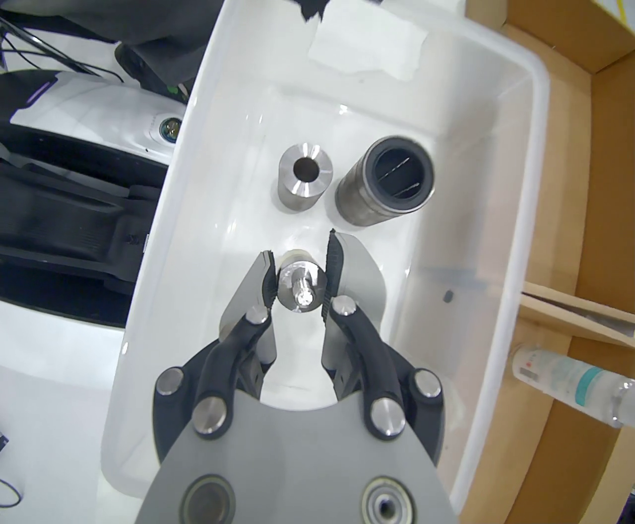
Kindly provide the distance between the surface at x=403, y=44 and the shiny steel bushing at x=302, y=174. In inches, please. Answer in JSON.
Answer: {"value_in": 4}
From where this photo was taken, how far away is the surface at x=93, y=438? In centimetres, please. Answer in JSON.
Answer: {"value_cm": 43}
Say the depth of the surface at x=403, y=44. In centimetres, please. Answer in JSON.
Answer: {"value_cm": 15}
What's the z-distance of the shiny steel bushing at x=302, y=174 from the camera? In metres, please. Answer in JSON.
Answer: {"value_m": 0.17}
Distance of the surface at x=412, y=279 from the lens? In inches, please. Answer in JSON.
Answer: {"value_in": 9}
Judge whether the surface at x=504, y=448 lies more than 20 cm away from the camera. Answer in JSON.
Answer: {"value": true}
